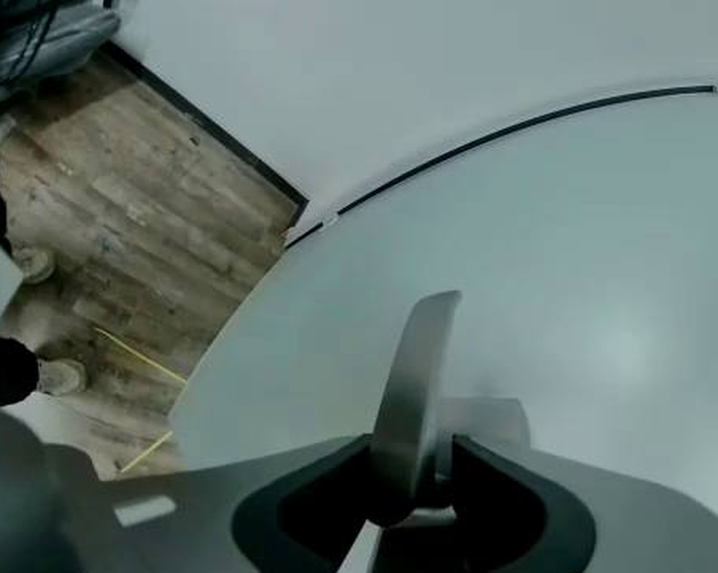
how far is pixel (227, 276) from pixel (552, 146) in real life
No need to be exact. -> roughly 43 in
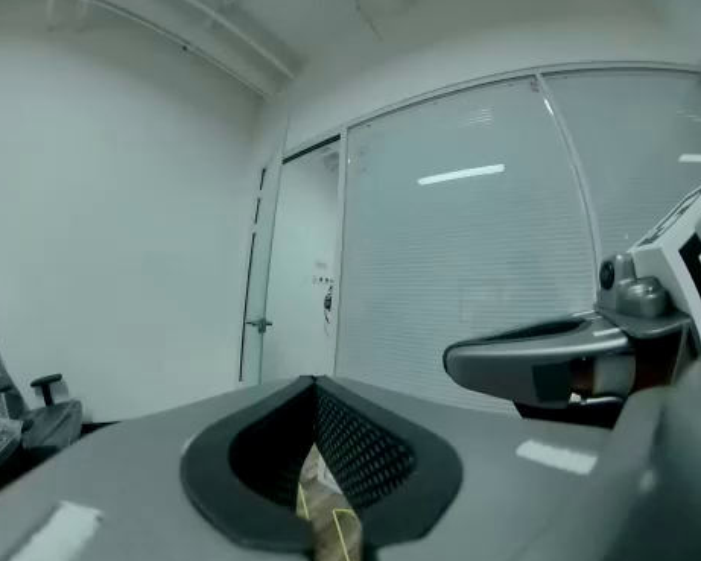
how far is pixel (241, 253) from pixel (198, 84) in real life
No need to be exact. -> roughly 61 in
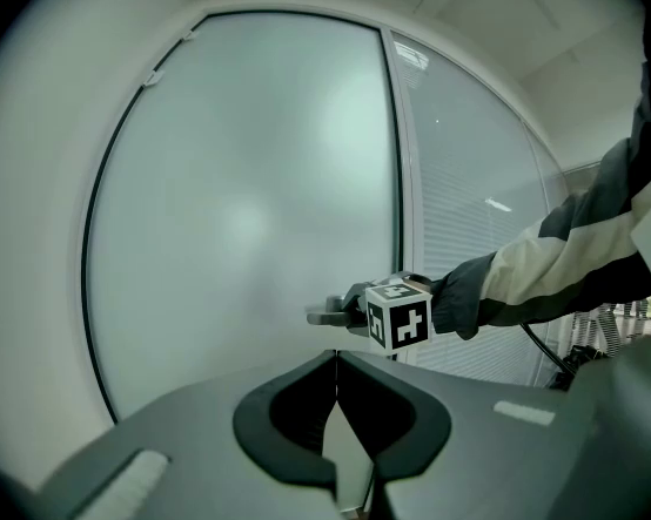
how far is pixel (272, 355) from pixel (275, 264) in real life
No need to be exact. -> roughly 8 in
